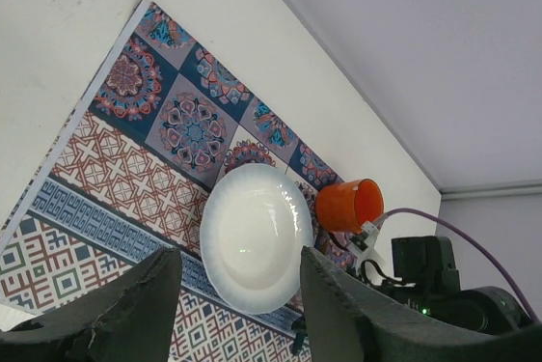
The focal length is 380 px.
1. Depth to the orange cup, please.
60.7 cm
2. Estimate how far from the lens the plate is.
56.2 cm
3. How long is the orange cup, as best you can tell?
11.4 cm
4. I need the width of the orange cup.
8.1 cm
